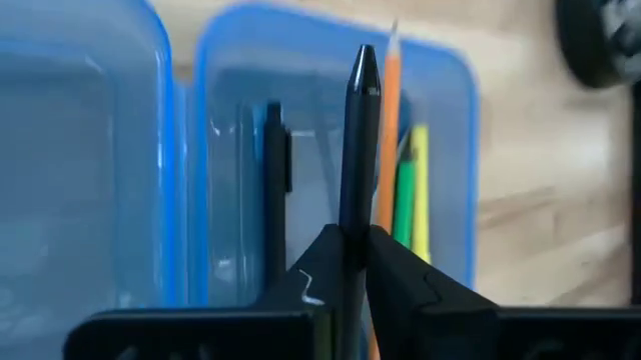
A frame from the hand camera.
Seen from the camera, of the point at 477,232 and the black pen located at 357,150 the further one is the point at 477,232.
Seen from the camera, of the point at 510,184 and the point at 99,135 the further one is the point at 510,184.
Seen from the camera, of the point at 127,109 and the point at 297,47 the further one is the point at 297,47.
In this image, the depth of the point at 214,236 is roughly 16 centimeters.
The point at 18,336 is at a depth of 13 centimeters.
